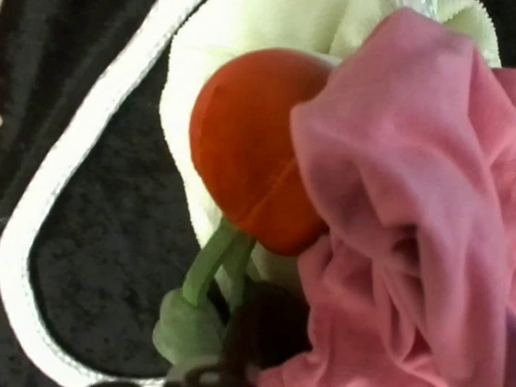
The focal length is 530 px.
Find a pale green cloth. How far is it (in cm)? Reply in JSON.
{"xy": [315, 19], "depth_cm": 21.6}
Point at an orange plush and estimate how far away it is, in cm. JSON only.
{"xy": [273, 78], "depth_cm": 18.0}
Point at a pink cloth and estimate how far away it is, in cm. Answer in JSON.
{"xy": [444, 264], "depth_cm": 13.7}
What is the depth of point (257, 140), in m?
0.180
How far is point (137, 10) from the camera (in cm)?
23.9
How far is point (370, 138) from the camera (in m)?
0.137
